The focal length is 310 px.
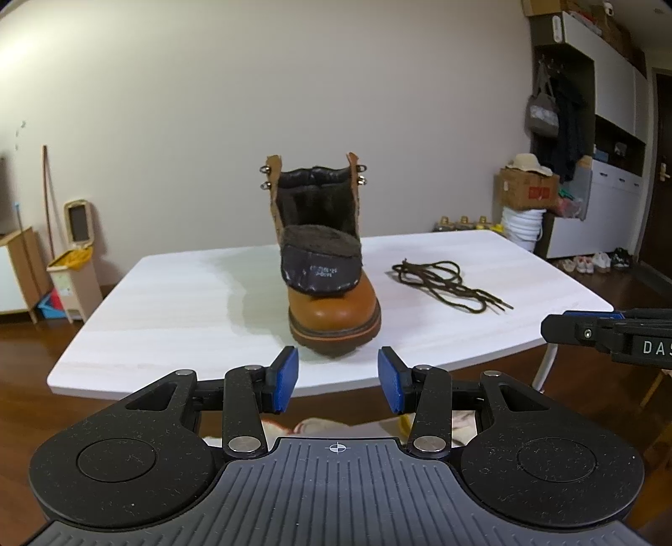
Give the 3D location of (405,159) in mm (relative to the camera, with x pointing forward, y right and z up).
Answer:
(1833, 418, 731)

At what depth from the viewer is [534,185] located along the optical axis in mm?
1766

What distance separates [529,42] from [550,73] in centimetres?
29.3

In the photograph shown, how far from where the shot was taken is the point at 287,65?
4.588ft

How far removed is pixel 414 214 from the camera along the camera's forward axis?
79.70 inches

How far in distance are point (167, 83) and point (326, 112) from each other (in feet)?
3.008

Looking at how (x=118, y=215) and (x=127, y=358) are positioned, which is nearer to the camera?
(x=127, y=358)

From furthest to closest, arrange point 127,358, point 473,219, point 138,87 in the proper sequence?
point 473,219 > point 138,87 > point 127,358

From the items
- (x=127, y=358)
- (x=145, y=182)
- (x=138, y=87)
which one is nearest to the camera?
(x=127, y=358)

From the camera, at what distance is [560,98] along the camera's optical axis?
5.377ft

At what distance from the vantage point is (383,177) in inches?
73.41

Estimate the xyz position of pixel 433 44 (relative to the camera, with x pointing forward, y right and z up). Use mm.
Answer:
(1486, 588, 1439)

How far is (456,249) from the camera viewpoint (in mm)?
576

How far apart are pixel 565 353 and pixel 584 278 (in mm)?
1067

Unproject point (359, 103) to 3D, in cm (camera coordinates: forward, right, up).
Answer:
(160.7, 11.9, 99.5)

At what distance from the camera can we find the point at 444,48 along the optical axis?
1.508 meters

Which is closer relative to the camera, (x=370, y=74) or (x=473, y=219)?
(x=370, y=74)

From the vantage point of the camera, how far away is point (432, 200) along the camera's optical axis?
2.004 meters

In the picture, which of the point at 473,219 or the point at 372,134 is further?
the point at 473,219

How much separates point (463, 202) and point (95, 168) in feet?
7.889

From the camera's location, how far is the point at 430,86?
162.6 centimetres

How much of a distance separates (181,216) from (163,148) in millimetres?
426

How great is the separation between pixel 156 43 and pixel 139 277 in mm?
1502
